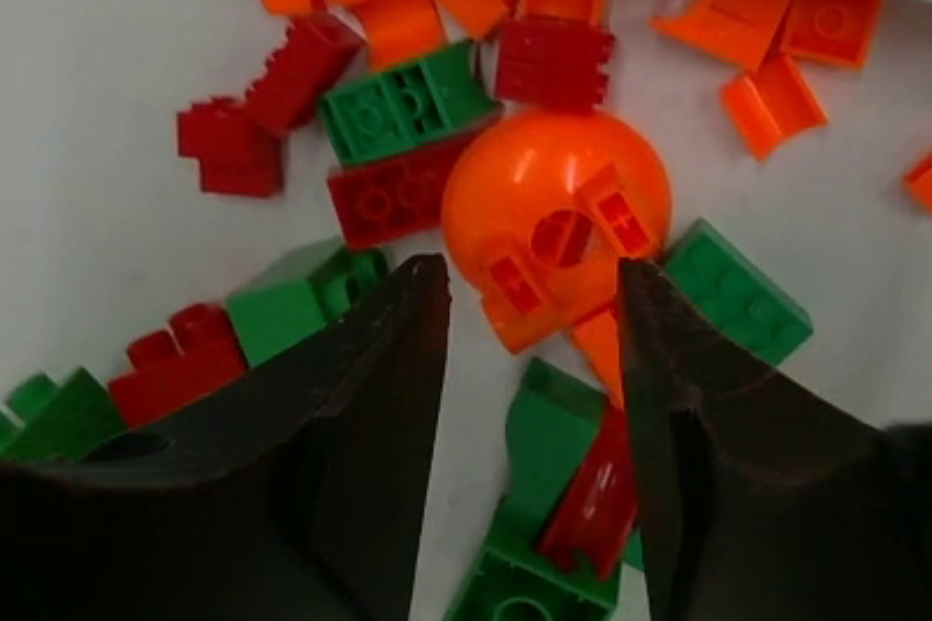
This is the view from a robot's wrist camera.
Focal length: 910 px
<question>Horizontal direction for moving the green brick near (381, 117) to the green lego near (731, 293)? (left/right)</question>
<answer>Right</answer>
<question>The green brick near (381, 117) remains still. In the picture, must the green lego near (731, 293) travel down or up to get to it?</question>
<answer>Up</answer>
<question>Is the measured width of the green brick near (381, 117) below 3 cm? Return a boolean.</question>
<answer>True</answer>
